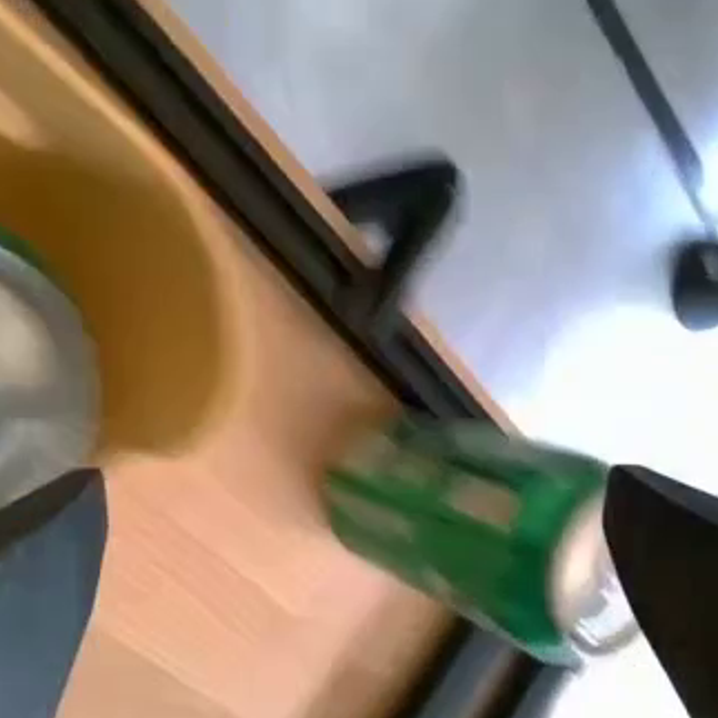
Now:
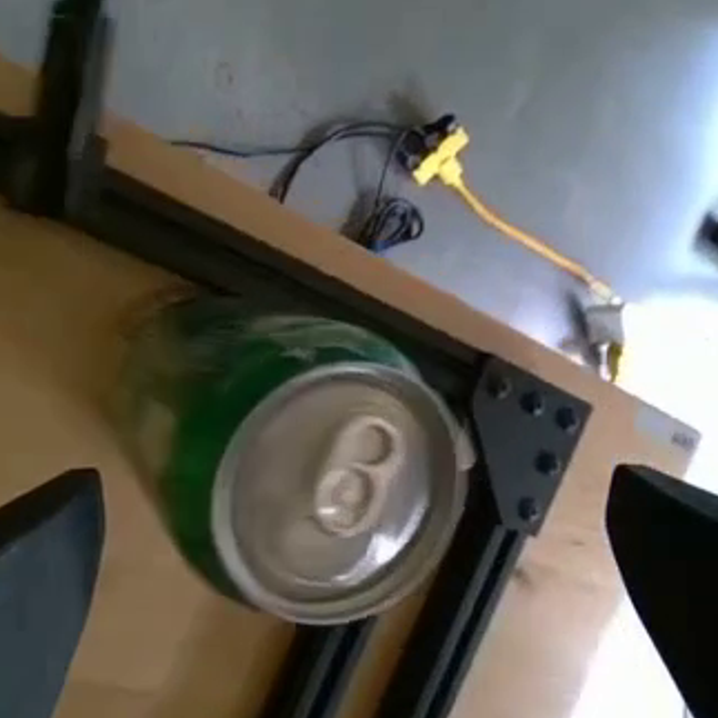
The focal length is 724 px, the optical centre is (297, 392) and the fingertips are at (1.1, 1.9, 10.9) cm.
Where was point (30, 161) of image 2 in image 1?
[365, 303]
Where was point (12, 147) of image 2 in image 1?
[353, 289]
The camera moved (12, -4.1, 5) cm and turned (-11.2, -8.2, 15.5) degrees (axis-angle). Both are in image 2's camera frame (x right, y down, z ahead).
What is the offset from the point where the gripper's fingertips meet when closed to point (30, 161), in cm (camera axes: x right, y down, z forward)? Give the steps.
Same point in image 1: (365, 303)
Lens distortion: small
With the camera's turn undone = (365, 303) rotated by (11.2, 8.2, -15.5) degrees = (428, 121)
Disparity in x = 428 - 30 = 398 px
Pixels from centre = 428 - 297 = 131 px
Depth = (focal length × move right - pixels from centre × move ahead) / disparity = (724 × 12 - 131 × 5) / 398 = (8688 - 655) / 398 = 8033 / 398 = 20.2 cm
Right of the camera = (x - centre x) × depth / focal length = (30 - 297) × 20.2 / 724 = -7.4 cm
Down from the camera = (y - centre y) × depth / focal length = (161 - 392) × 20.2 / 724 = -6.4 cm
Offset = (right, down, depth) - fingertips = (-7.4, -6.4, 20.2) - (1.1, 1.9, 10.9) = (-8.5, -8.3, 9.3) cm
Between the fingers? no
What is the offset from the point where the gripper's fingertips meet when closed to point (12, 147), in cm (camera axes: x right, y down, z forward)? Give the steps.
Same point in image 1: (353, 289)
Lens distortion: small
With the camera's turn undone = (353, 289) rotated by (11.2, 8.2, -15.5) degrees = (412, 110)
Disparity in x = 412 - 12 = 400 px
Pixels from centre = 412 - 297 = 115 px
Depth = (focal length × move right - pixels from centre × move ahead) / disparity = (724 × 12 - 115 × 5) / 400 = (8688 - 575) / 400 = 8113 / 400 = 20.3 cm
Right of the camera = (x - centre x) × depth / focal length = (12 - 297) × 20.3 / 724 = -8.0 cm
Down from the camera = (y - centre y) × depth / focal length = (147 - 392) × 20.3 / 724 = -6.9 cm
Offset = (right, down, depth) - fingertips = (-8.0, -6.9, 20.3) - (1.1, 1.9, 10.9) = (-9.1, -8.8, 9.4) cm
Between the fingers? no
